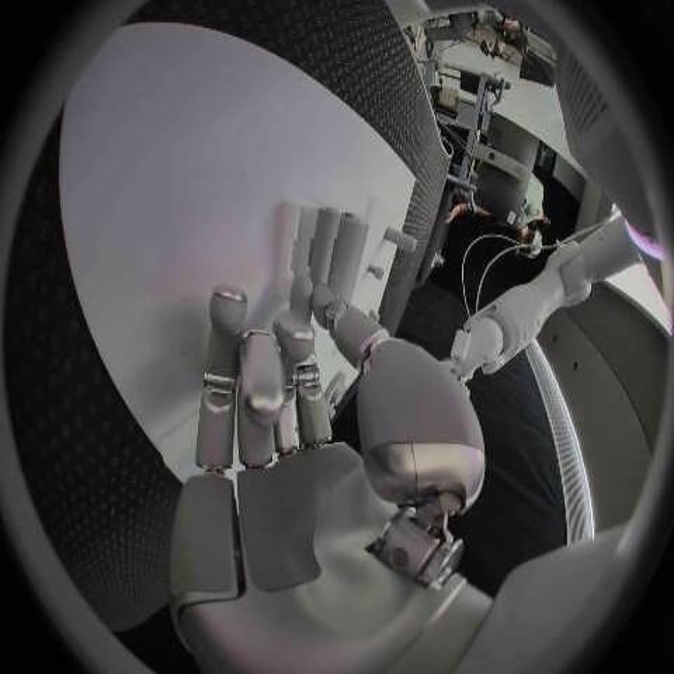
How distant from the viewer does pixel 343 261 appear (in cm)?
14.0

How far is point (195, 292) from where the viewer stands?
3.29 inches

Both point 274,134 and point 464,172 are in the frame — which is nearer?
point 274,134

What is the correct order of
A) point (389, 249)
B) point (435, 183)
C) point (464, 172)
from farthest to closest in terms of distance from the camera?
point (464, 172), point (435, 183), point (389, 249)

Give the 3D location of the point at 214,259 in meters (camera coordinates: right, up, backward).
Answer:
(-0.062, 0.033, -0.085)

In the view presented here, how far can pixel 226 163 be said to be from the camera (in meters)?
0.067

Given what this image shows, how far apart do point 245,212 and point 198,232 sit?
27mm

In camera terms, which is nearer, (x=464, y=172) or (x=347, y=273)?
(x=347, y=273)

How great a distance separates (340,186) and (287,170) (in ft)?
0.187

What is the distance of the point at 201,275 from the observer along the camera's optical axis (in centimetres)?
8.3

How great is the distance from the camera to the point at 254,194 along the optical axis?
3.45 inches

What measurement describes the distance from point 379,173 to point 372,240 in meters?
0.066

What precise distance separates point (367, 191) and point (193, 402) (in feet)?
0.701

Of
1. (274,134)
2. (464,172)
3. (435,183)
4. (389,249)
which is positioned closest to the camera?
(274,134)

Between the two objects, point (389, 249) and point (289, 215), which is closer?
point (289, 215)

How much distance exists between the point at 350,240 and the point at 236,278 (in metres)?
0.083

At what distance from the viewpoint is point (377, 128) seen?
0.141 m

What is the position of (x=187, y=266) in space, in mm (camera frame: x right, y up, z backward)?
(-71, 28, -74)

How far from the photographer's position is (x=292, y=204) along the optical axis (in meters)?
0.104

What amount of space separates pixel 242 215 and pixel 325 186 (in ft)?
0.225

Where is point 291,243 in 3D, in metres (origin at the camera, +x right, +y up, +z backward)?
(-0.026, 0.047, -0.114)

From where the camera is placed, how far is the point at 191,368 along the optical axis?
0.317ft

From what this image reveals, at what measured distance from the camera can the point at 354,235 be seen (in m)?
0.132
